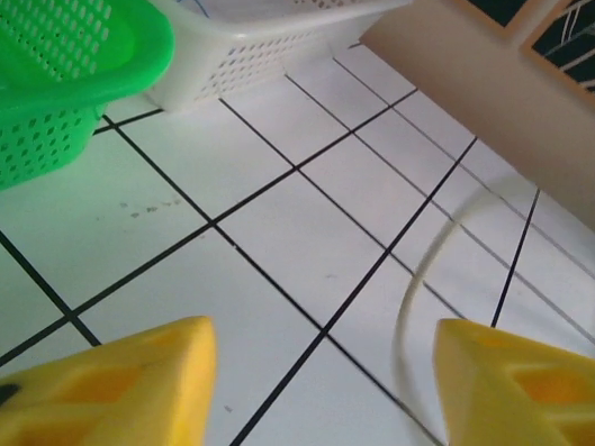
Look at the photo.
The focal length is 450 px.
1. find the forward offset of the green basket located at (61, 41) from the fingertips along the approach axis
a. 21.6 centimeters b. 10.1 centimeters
a.
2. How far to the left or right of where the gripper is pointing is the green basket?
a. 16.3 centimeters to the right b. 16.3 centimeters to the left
b.
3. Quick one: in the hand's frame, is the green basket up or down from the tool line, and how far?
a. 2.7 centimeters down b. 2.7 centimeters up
b.
